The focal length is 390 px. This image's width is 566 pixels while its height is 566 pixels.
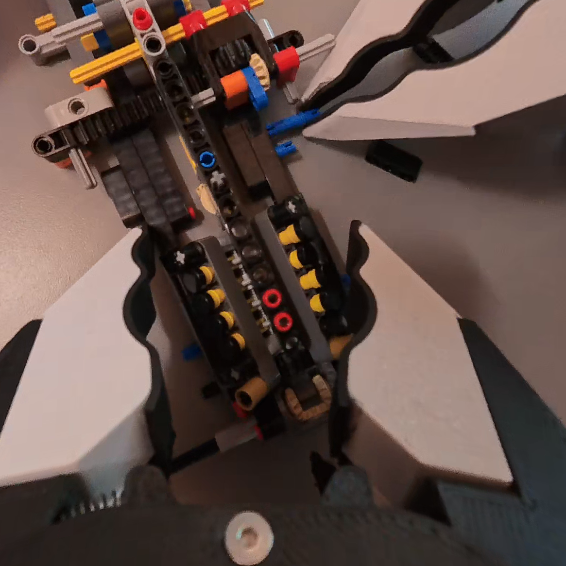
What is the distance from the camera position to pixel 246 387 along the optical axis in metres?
0.122

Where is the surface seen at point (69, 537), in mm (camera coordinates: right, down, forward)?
(-27, 32, 49)

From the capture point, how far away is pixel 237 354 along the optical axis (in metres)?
0.124

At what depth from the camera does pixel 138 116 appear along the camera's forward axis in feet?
0.436

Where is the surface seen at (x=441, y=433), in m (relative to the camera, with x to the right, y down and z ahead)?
(0.026, 0.025, 0.069)

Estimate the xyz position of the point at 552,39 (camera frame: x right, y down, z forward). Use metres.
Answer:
(0.068, -0.062, 0.103)

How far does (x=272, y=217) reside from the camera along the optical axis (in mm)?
129

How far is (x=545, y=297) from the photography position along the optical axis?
182 millimetres

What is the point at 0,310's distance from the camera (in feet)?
0.447

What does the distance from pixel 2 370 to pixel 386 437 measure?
2.86 inches

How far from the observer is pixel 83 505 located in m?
0.063

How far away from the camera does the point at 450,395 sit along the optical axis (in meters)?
0.076

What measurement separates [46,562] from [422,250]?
0.524 ft

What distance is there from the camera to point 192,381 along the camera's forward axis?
150 millimetres

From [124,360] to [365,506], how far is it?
0.050 meters
